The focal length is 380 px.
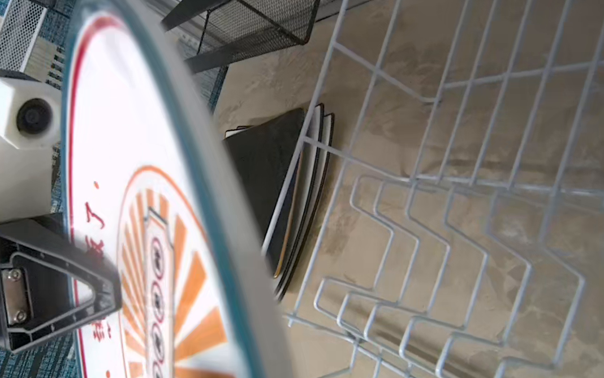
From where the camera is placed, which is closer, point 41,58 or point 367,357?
point 367,357

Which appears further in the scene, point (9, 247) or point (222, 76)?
point (222, 76)

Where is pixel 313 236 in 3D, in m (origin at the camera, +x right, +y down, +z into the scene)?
(0.009, 0.052, 0.456)

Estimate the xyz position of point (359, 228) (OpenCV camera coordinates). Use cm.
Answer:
(5.4, 3.9, 41.5)

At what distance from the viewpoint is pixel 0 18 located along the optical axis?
0.56 meters

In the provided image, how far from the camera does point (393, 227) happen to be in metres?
0.39

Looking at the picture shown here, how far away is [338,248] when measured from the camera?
1.403ft

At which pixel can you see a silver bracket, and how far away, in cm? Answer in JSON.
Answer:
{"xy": [16, 294], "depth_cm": 17.1}

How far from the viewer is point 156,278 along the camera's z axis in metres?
0.11

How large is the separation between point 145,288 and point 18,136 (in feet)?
0.41

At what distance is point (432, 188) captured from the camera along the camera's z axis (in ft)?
1.23

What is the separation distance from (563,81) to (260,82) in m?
0.42

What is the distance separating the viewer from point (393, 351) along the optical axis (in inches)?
13.53

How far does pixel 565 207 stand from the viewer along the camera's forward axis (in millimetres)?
306

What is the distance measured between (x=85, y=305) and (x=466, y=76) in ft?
1.19

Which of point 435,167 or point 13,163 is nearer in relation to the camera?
point 13,163

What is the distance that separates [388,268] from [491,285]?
85 millimetres

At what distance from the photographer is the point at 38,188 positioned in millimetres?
198
